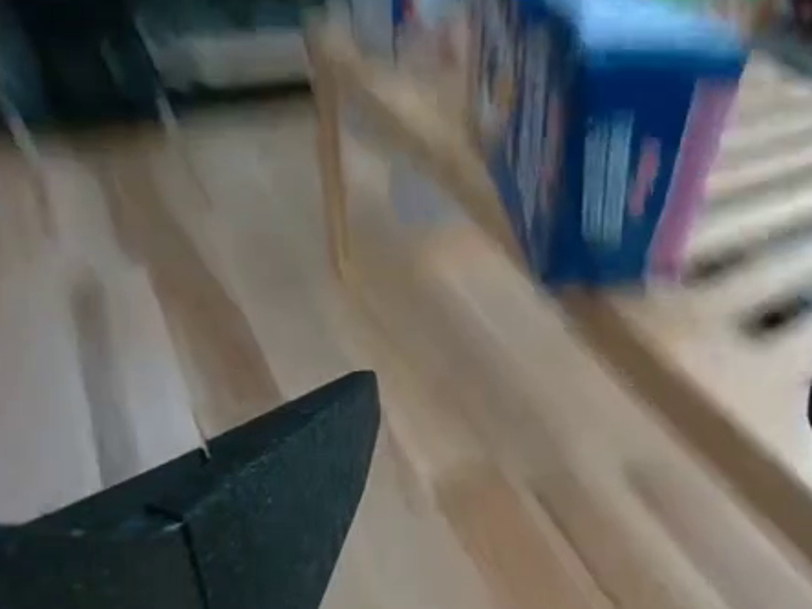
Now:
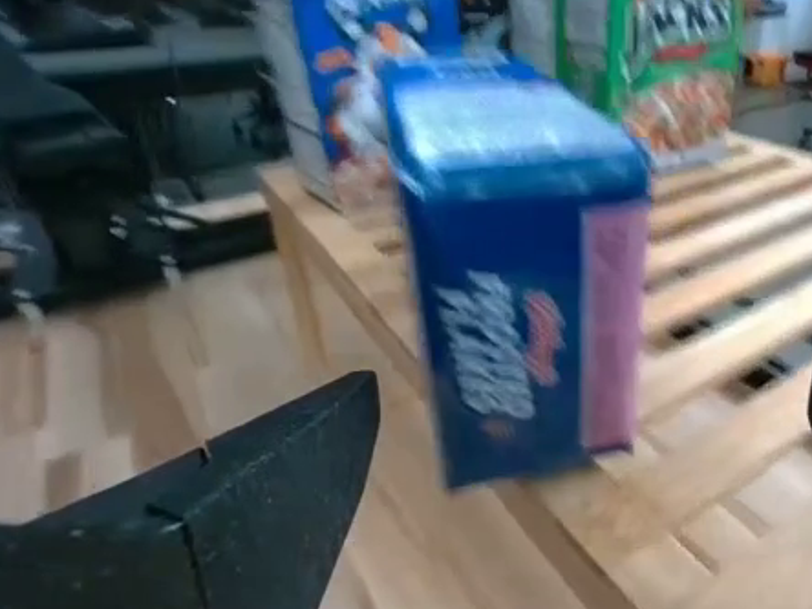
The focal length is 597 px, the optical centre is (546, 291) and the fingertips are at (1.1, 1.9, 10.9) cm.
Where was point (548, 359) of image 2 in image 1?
[642, 196]
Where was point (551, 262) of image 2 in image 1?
[665, 118]
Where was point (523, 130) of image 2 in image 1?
[651, 7]
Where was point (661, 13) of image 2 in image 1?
out of view
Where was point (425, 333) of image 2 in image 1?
[562, 160]
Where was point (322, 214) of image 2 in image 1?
[379, 75]
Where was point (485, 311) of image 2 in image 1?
[612, 148]
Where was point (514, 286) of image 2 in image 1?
[636, 132]
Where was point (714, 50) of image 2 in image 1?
out of view
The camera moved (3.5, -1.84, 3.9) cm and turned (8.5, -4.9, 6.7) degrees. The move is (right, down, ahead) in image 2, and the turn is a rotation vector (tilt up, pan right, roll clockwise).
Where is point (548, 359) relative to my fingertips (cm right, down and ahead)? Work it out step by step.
In image 1: (642, 196)
Lens distortion: small
Corrected for the turn = (642, 196) rotated by (-8.5, 4.9, -6.7) degrees = (687, 271)
Disparity in x = 687 − 548 = 139 px
Pixels from centre = 687 − 546 = 141 px
Depth = (focal length × move right − pixels from centre × move ahead) ÷ disparity = (597 × 3.5 − 141 × 3.9) ÷ 139 = (2089.5 − 549.9) ÷ 139 = 1539.6 ÷ 139 = 11.1 cm
Right of the camera = (x − centre x) × depth ÷ focal length = (548 − 546) × 11.1 ÷ 597 = 0.0 cm
Down from the camera = (y − centre y) × depth ÷ focal length = (359 − 291) × 11.1 ÷ 597 = 1.3 cm
From the fingertips = (right, down, depth) − fingertips = (0.0, 1.3, 11.1) − (1.1, 1.9, 10.9) = (-1.1, -0.6, 0.2) cm
Would the fingertips close on that exact spot? yes
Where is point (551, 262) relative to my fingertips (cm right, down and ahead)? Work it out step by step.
In image 1: (665, 118)
Lens distortion: small
Corrected for the turn = (665, 118) rotated by (-8.5, 4.9, -6.7) degrees = (698, 193)
Disparity in x = 698 − 551 = 147 px
Pixels from centre = 698 − 546 = 152 px
Depth = (focal length × move right − pixels from centre × move ahead) ÷ disparity = (597 × 3.5 − 152 × 3.9) ÷ 147 = (2089.5 − 592.8) ÷ 147 = 1496.7 ÷ 147 = 10.2 cm
Right of the camera = (x − centre x) × depth ÷ focal length = (551 − 546) × 10.2 ÷ 597 = 0.1 cm
Down from the camera = (y − centre y) × depth ÷ focal length = (262 − 291) × 10.2 ÷ 597 = -0.5 cm
From the fingertips = (right, down, depth) − fingertips = (0.1, -0.5, 10.2) − (1.1, 1.9, 10.9) = (-1.0, -2.4, -0.7) cm
Would the fingertips close on that exact spot? no
